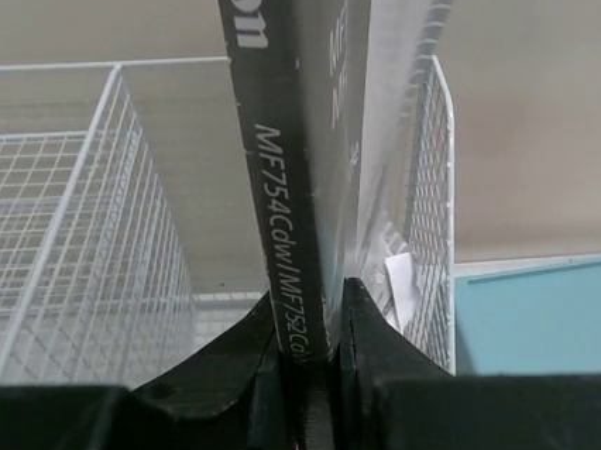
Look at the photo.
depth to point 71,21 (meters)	0.344
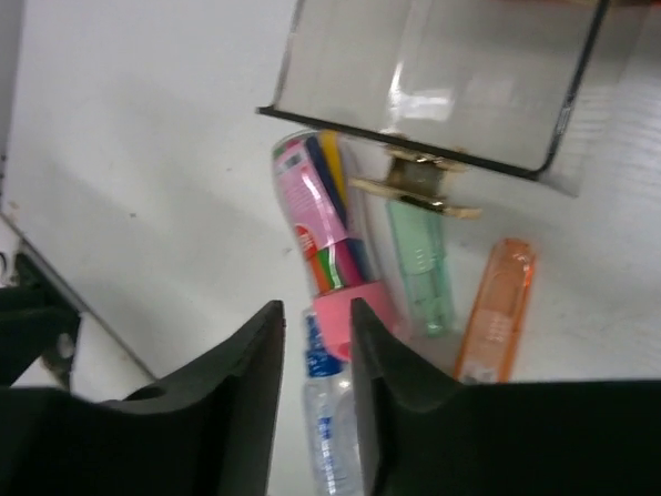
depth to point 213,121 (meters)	0.355
